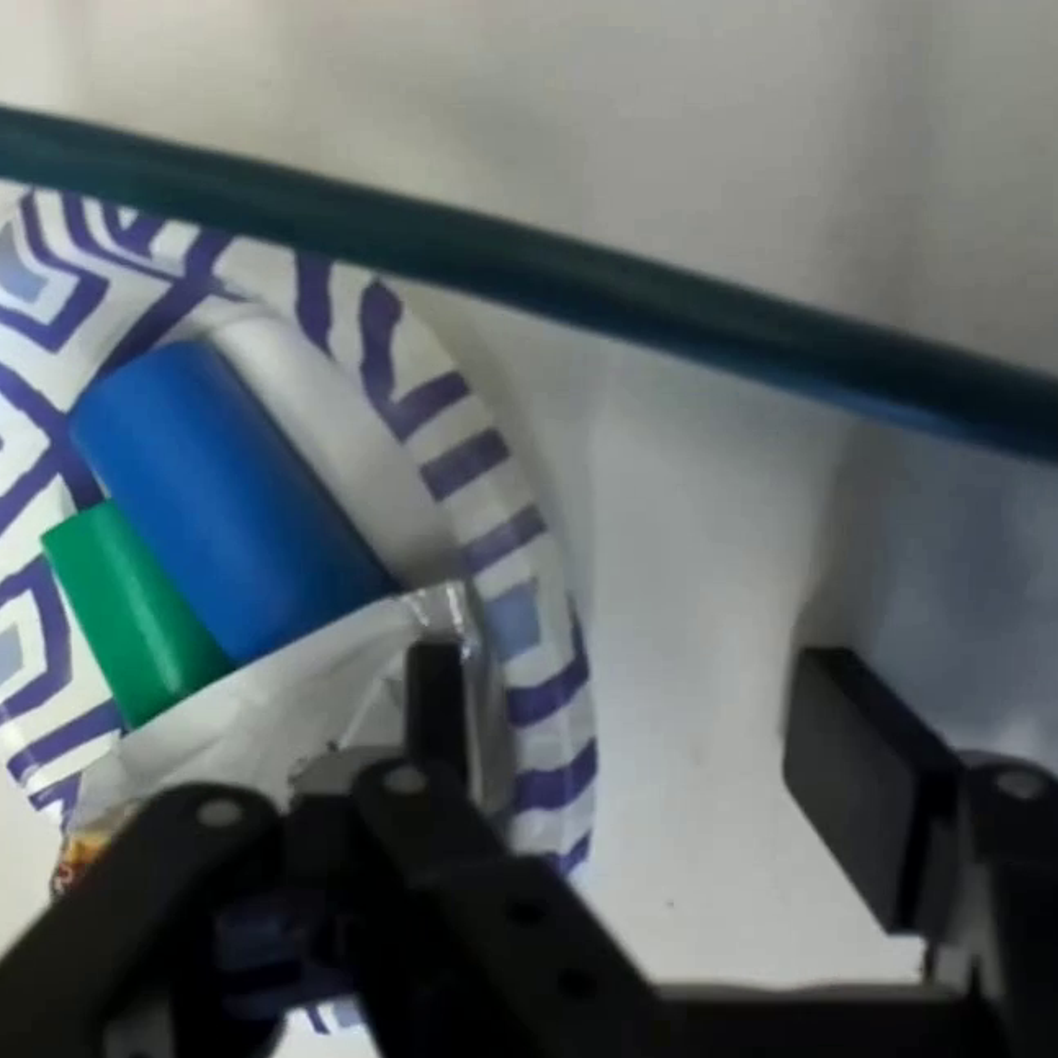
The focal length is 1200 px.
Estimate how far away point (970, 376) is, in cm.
11.6
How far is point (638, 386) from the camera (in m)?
0.169
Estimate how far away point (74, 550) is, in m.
0.226
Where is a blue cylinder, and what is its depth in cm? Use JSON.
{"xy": [236, 517], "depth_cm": 19.5}
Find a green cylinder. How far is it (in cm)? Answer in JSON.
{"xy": [162, 659], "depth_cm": 22.1}
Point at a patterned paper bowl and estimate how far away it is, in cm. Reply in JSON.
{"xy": [90, 283], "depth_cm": 19.0}
